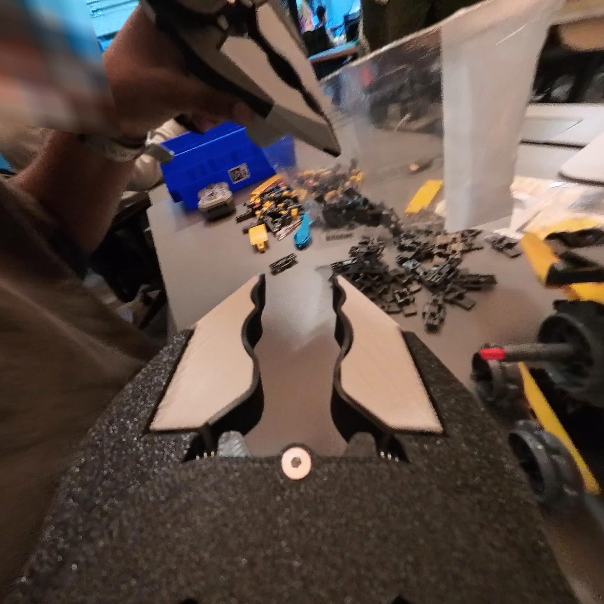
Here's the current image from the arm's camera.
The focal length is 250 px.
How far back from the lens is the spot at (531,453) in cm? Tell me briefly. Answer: 12.8 centimetres, roughly.
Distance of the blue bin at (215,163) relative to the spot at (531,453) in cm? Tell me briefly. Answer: Estimated: 59.1 centimetres.
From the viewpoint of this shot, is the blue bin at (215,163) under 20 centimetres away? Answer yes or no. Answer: no
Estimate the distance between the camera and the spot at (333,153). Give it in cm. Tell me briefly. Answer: That's 20.6 centimetres.
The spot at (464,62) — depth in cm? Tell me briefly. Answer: It's about 14.6 centimetres away.
